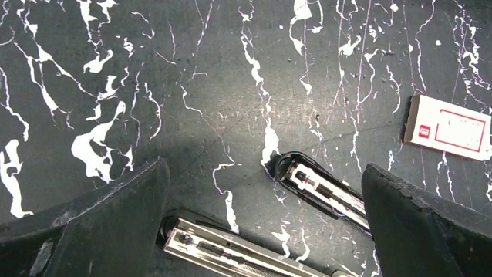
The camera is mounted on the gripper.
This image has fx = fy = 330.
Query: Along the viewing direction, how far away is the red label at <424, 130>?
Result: 10 inches.
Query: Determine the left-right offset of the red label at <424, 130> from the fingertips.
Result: Right by 5 inches.
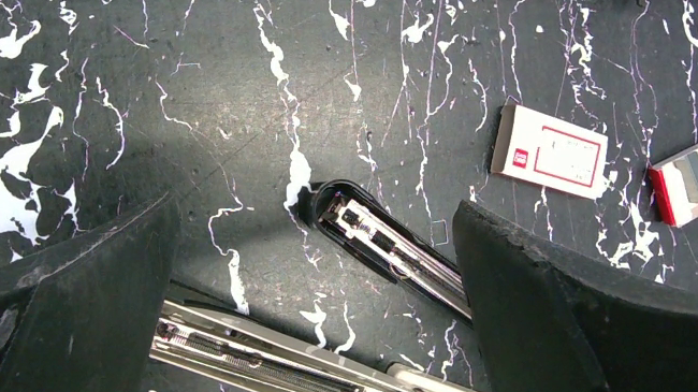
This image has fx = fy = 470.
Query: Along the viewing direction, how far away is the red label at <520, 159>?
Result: 10 inches.
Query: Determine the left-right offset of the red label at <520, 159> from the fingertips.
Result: Right by 4 inches.
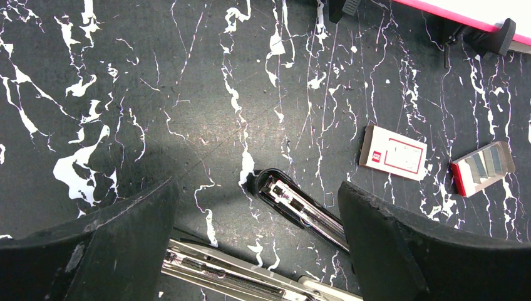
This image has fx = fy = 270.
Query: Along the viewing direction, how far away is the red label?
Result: 10 inches.
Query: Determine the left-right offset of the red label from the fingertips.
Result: Right by 4 inches.
